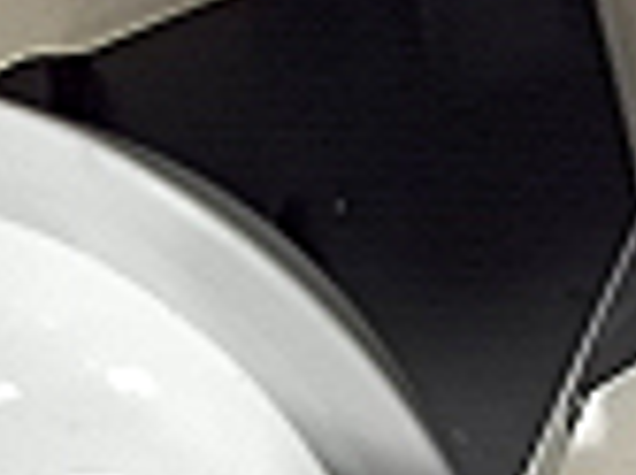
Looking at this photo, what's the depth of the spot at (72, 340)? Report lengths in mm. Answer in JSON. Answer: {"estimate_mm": 167}
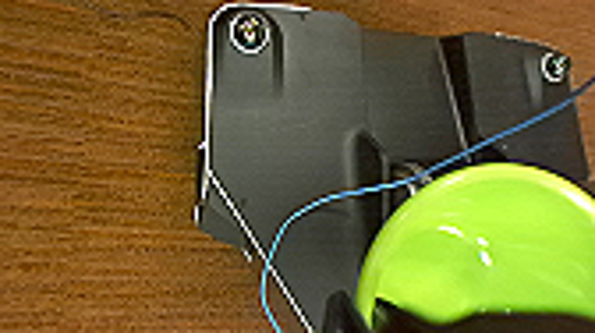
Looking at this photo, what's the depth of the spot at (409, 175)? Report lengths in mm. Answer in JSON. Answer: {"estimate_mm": 386}
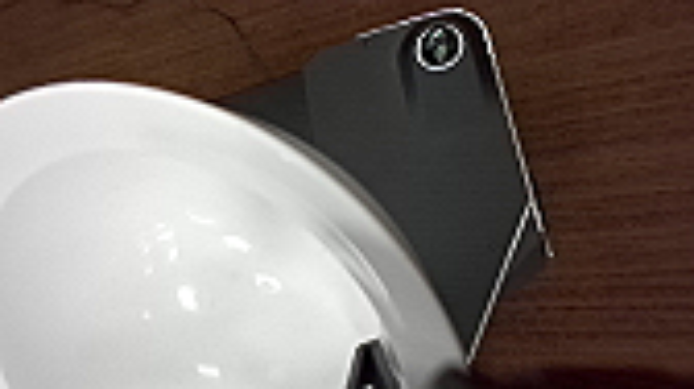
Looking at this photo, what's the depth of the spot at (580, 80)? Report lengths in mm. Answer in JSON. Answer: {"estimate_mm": 473}
